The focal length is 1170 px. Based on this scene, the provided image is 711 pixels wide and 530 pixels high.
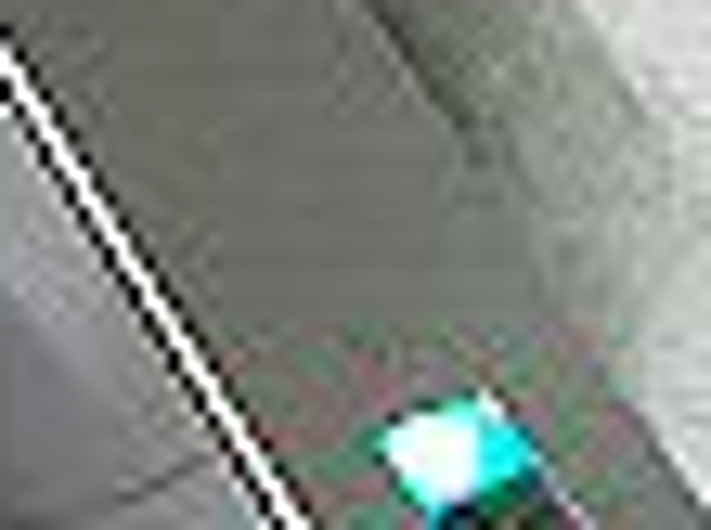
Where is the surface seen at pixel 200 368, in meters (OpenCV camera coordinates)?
(-0.025, 0.017, 0.191)

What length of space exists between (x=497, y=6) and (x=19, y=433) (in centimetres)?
29.1

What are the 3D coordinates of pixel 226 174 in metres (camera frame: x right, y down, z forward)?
(-0.024, -0.017, 0.217)

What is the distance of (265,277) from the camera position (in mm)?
214

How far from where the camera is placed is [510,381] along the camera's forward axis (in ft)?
0.887

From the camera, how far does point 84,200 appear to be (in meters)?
0.188

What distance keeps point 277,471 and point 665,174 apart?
0.297 meters

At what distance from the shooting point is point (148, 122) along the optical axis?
205 millimetres

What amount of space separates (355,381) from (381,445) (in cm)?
1.3

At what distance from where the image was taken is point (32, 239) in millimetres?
192

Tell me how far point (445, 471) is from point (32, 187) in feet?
0.325

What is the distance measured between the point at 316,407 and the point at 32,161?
66mm

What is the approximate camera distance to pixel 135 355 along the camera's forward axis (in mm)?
194

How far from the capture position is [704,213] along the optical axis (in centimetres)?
46.2

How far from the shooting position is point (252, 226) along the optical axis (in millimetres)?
217

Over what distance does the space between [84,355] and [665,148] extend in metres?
0.305

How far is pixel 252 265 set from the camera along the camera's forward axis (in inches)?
8.36

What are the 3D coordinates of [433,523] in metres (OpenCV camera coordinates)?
(0.013, 0.048, 0.223)
